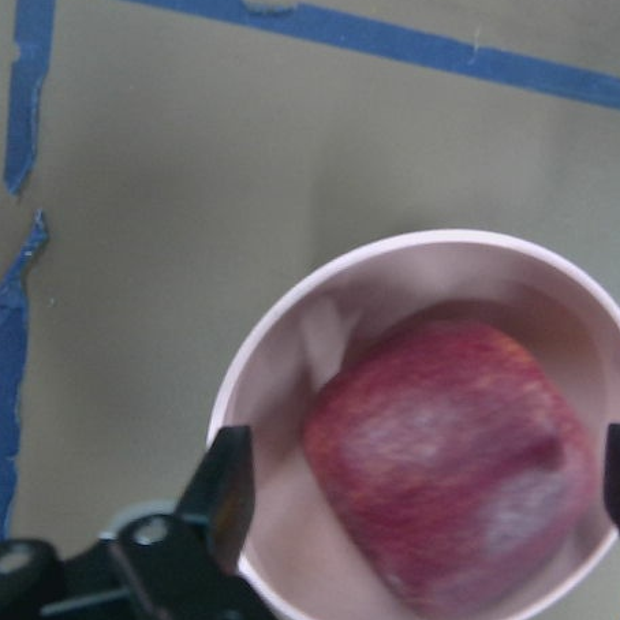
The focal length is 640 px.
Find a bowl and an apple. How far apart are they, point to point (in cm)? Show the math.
Bowl: at (504, 282), depth ≈ 19.0 cm
Apple: at (454, 463), depth ≈ 16.7 cm
Offset across the image ≈ 5.1 cm
Depth offset = 19.0 − 16.7 = 2.3 cm
Straight-line distance = √(offset across the image² + depth offset²) = √(5.1² + 2.3²) = 5.6 cm
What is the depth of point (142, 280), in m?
0.198
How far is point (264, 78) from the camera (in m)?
0.190
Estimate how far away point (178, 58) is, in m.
0.185
